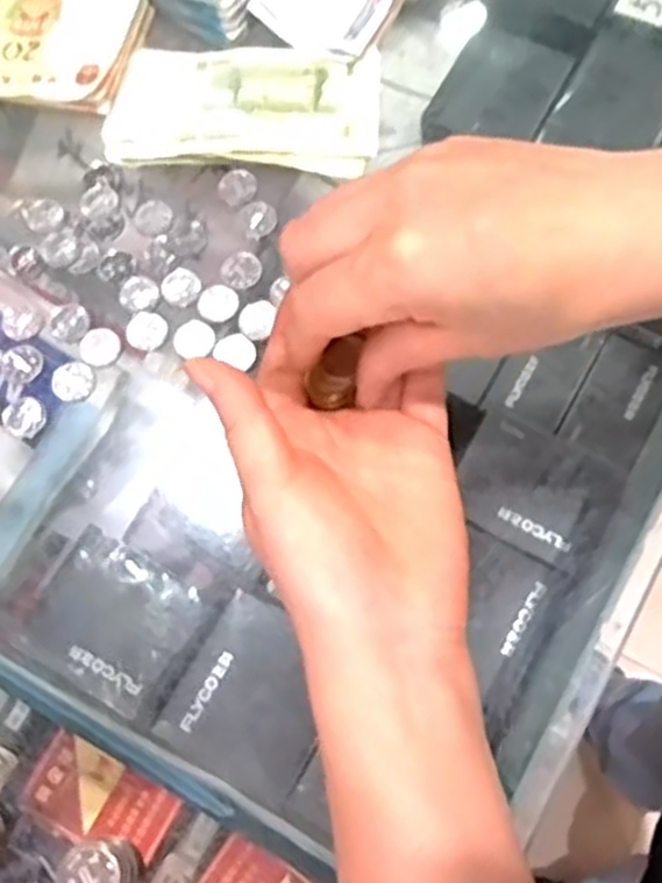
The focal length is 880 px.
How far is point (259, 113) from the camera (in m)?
0.420
